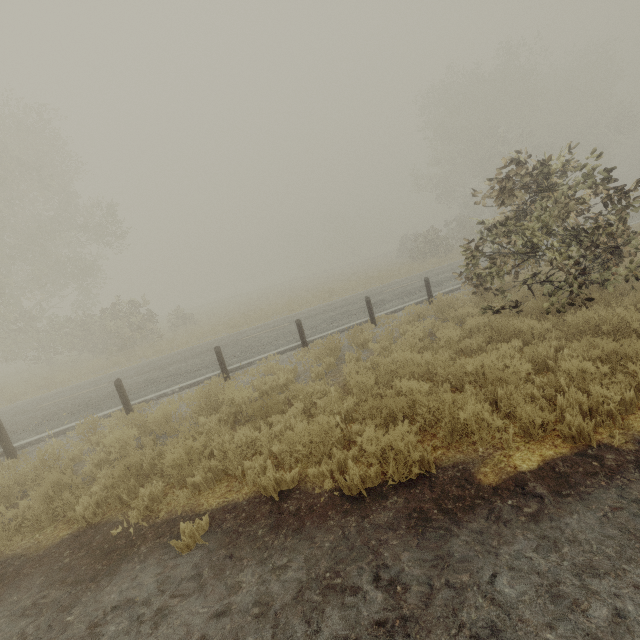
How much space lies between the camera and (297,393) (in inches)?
249

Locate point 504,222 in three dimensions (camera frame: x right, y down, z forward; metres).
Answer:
(4.20, -2.22, 7.29)

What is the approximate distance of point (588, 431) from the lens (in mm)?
3686

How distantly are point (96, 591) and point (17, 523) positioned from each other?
265cm

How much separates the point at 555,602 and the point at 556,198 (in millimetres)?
8034

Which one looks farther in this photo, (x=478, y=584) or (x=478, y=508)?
(x=478, y=508)

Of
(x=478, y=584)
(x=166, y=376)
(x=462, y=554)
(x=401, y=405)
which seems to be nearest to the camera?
(x=478, y=584)

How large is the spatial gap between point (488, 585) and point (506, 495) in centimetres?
99

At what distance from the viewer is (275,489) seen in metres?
4.23

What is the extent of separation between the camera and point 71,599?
359cm

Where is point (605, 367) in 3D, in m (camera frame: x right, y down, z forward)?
(3.88, 0.65, 4.35)

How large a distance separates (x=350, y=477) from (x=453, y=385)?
2.75 m

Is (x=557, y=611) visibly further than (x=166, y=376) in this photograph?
No

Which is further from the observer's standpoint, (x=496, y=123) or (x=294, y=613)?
(x=496, y=123)

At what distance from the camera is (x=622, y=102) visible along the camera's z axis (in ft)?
114

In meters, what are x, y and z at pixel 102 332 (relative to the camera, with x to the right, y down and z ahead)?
(-13.28, 0.76, 19.53)

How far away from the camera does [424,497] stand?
3650 mm

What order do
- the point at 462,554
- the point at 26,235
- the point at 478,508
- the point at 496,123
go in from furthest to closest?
the point at 496,123 → the point at 26,235 → the point at 478,508 → the point at 462,554

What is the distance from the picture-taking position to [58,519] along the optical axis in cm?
508

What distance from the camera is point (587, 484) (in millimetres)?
3275

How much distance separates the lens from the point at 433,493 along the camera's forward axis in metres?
3.67

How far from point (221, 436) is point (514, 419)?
4.51 meters
